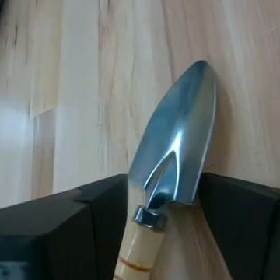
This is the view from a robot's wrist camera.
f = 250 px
Say how the jaws should travel, in their own frame, to arrive at the wooden handle near (141, 249). Roughly is fine. -> Left 0 inches; down 1 inch; back 1 inch.
Can you tell me the distance from the gripper's fingers to the silver blade near (177, 135)? Roughly is fine. -> 1 inch.
